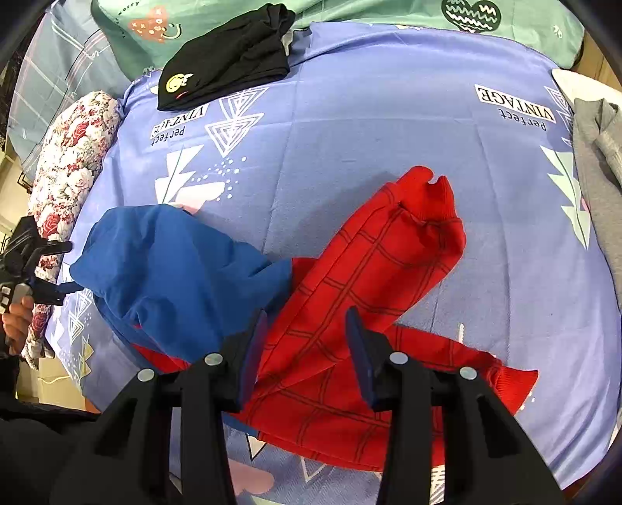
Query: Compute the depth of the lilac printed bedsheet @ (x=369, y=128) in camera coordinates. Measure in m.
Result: 0.241 m.
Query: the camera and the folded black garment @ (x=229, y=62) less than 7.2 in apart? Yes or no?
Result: No.
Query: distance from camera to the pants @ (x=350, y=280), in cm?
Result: 18.0 cm.
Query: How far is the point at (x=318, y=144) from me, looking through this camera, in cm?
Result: 25.1 cm.
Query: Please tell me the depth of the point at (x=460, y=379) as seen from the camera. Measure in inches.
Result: 2.4 in.
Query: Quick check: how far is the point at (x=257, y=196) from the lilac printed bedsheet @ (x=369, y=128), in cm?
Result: 14.9 cm.
